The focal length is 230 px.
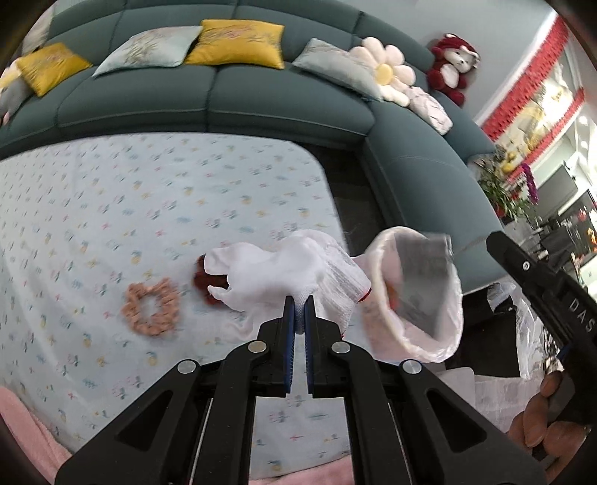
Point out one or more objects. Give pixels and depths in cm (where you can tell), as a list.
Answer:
- pink blanket (22, 421)
- dark red scrunchie (205, 280)
- table (111, 208): 26.8 cm
- grey pouch (423, 280)
- white-lined trash bin (443, 335): 34.9 cm
- pink scrunchie (150, 307): 23.0 cm

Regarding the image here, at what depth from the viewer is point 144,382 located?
7.11 inches

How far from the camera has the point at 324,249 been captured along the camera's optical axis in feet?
0.484

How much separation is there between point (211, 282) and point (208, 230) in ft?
0.291

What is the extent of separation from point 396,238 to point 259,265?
343 millimetres

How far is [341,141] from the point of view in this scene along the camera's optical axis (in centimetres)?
94.4

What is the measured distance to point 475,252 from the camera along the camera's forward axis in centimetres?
62.1

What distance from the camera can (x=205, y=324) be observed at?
9.68 inches

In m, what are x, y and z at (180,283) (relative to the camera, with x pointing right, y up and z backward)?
(-0.150, -0.052, -0.260)

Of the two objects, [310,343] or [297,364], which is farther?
[297,364]

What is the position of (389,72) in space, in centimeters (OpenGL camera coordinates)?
(56.2, 106.0, -106.3)

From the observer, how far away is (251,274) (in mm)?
134

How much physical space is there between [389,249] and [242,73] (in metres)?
0.829

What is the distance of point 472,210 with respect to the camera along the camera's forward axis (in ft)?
2.411

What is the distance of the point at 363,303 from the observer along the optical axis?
0.330 m

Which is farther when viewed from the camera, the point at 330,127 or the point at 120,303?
the point at 330,127

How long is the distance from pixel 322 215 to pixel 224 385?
13.92 inches

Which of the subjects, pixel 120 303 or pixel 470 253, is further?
pixel 470 253
